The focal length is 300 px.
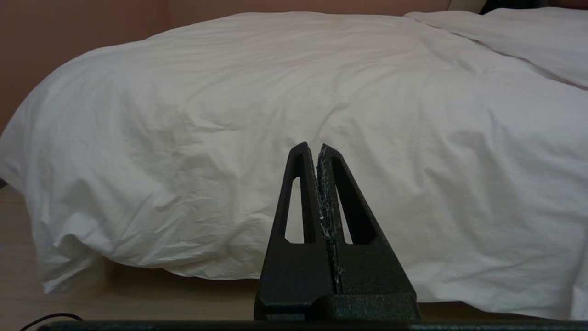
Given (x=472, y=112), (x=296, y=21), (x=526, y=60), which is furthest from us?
(x=296, y=21)

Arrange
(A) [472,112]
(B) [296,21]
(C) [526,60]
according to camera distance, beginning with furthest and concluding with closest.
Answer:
(B) [296,21], (C) [526,60], (A) [472,112]

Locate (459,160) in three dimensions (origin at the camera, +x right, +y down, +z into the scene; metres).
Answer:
(0.299, -0.011, 0.540)

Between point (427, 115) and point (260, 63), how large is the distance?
405mm

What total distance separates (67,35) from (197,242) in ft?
5.33

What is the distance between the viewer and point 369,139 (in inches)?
21.72

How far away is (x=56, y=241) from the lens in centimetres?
56.5

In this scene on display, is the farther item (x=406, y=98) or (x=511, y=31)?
(x=511, y=31)

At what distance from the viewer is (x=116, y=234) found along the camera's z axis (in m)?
0.57

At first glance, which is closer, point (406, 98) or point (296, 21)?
point (406, 98)

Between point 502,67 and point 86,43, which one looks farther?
point 86,43

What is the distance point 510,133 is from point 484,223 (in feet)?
0.57

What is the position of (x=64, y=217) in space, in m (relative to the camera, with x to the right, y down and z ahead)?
(-0.440, 0.097, 0.563)

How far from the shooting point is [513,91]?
1.968 feet

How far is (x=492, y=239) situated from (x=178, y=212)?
61.1 centimetres

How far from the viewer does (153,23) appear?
233.2 centimetres

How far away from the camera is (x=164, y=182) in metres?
0.58

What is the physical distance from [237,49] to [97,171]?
1.650 feet

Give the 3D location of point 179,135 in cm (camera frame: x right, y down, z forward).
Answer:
(-21.9, -6.0, 56.5)

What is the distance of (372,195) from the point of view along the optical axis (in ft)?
1.80

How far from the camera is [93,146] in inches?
22.30

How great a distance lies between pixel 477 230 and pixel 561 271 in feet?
0.61

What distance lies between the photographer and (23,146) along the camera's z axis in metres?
0.67
